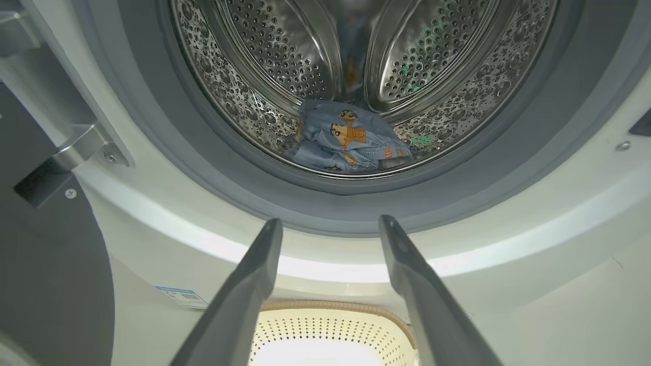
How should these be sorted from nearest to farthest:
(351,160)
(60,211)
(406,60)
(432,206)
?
(60,211)
(432,206)
(351,160)
(406,60)

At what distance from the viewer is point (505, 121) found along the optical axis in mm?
212

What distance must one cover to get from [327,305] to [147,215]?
0.267 m

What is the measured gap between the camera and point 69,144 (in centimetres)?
15.9

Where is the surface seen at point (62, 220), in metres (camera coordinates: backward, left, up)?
(-0.158, 0.172, -0.026)

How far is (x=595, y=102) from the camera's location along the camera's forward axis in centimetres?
14.5

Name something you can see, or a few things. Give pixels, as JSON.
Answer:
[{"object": "drum", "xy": [285, 66]}]

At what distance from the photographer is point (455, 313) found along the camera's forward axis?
62 millimetres

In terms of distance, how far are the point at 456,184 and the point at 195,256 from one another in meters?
0.289

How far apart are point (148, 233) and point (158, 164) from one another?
3.56 inches

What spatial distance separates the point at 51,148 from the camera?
149mm

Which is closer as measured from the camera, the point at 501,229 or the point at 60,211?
the point at 60,211

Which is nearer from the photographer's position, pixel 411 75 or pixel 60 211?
pixel 60 211

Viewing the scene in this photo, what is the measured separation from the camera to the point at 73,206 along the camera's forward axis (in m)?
0.165

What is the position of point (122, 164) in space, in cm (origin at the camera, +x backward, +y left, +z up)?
(-20.4, 16.8, 1.3)

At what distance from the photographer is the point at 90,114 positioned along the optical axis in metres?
0.167

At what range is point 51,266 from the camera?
0.490 feet

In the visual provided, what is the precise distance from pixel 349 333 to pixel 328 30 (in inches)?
20.48
